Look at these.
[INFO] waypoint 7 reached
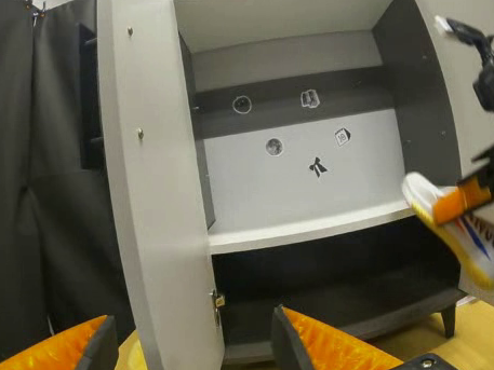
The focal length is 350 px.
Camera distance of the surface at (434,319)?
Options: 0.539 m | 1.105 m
0.539 m
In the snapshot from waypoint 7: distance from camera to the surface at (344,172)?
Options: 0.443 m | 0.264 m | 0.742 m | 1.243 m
0.742 m
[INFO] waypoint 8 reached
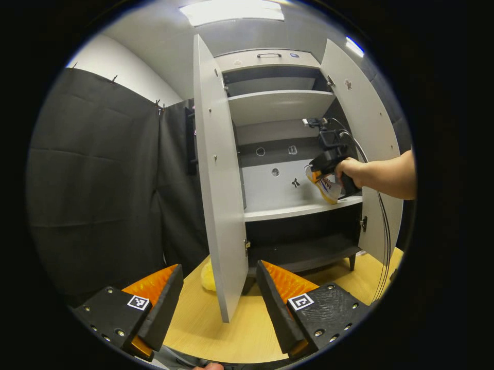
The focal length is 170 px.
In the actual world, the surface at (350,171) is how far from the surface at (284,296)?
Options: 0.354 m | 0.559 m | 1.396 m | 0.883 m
0.354 m
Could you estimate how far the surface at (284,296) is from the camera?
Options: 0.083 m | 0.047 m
0.083 m
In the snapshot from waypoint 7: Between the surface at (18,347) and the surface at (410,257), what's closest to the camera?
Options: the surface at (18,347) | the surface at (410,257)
the surface at (410,257)
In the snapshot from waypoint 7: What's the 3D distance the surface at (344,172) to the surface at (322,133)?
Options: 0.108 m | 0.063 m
0.108 m
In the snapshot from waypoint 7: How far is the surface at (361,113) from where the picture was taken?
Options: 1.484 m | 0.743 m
0.743 m
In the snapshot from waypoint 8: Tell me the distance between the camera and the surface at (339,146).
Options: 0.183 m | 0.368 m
0.368 m
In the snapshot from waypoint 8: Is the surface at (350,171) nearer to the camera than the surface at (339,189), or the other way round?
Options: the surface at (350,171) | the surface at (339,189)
the surface at (350,171)
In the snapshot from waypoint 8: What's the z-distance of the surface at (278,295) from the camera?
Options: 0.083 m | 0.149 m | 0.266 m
0.083 m
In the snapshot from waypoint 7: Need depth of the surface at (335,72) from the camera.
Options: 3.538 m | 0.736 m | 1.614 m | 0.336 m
0.736 m
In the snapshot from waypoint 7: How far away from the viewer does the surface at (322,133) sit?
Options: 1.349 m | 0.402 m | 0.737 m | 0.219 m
0.737 m
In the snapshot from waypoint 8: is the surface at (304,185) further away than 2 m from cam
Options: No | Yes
No
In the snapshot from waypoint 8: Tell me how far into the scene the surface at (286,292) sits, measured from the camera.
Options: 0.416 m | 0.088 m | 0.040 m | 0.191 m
0.088 m
